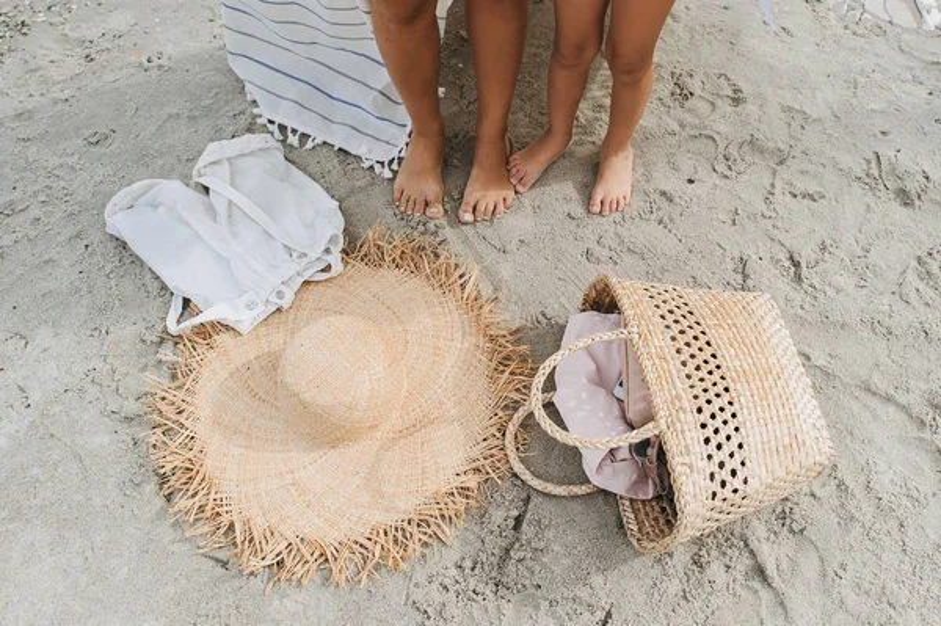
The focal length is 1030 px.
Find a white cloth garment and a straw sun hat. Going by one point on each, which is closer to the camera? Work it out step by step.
White cloth garment: at (234, 232), depth ≈ 187.5 cm
Straw sun hat: at (342, 418), depth ≈ 156.1 cm
Comparison: 156.1 < 187.5
Answer: straw sun hat
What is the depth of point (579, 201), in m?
1.985
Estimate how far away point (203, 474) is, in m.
1.645
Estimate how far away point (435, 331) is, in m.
1.749
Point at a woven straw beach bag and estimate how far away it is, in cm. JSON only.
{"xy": [701, 408], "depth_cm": 150.1}
